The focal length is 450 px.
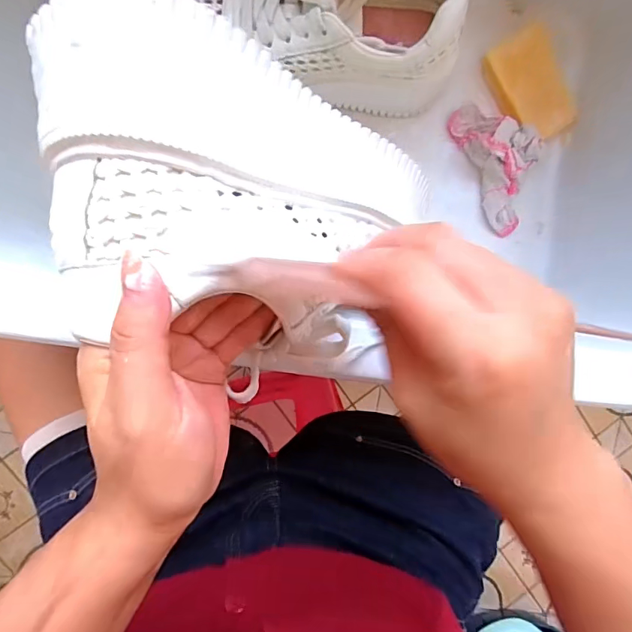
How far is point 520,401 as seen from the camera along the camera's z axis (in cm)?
14.4

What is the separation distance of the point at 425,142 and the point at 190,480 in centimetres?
38.6

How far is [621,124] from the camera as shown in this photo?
0.39 m

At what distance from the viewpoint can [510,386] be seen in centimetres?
14.3

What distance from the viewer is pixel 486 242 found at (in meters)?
0.45

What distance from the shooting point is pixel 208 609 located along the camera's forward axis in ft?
0.94

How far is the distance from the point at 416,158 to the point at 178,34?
324mm

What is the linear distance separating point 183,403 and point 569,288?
1.285 feet

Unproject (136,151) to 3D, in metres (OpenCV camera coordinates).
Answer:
(-0.062, -0.057, 0.156)

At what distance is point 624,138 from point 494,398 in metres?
0.36

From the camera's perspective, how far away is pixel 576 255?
0.42 metres

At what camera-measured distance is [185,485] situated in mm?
165

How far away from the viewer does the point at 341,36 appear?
12.37 inches

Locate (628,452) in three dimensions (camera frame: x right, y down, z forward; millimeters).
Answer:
(763, 334, 1096)

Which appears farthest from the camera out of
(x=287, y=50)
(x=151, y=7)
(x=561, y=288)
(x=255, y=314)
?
(x=561, y=288)

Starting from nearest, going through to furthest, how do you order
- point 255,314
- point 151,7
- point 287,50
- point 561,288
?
point 151,7, point 255,314, point 287,50, point 561,288

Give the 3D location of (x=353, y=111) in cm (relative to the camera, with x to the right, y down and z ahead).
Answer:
(3.5, -19.3, 42.5)

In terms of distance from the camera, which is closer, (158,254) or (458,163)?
(158,254)

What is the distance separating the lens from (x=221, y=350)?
0.22 metres

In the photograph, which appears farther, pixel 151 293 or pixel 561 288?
pixel 561 288

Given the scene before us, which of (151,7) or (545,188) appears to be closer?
(151,7)

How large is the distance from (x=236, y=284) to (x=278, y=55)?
0.774 feet
